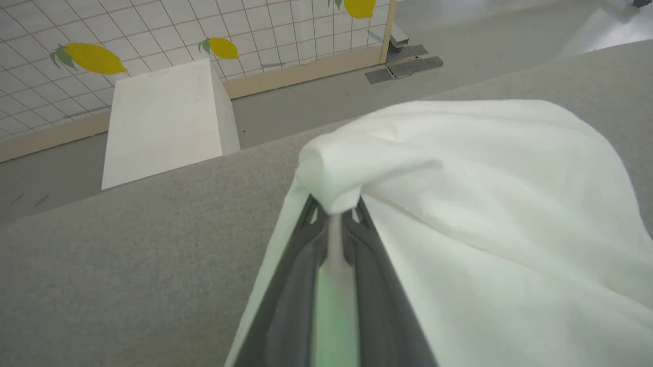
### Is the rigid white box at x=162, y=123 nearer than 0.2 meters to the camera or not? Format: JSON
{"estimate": false}

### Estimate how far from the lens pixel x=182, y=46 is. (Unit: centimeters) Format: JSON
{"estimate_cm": 54.2}

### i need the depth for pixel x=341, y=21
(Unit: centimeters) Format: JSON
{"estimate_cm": 60.8}

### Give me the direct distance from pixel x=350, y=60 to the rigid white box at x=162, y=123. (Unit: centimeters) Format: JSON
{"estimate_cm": 50.6}

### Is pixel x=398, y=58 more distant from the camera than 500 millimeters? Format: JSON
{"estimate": true}

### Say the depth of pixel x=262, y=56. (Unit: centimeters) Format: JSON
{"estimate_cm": 62.4}

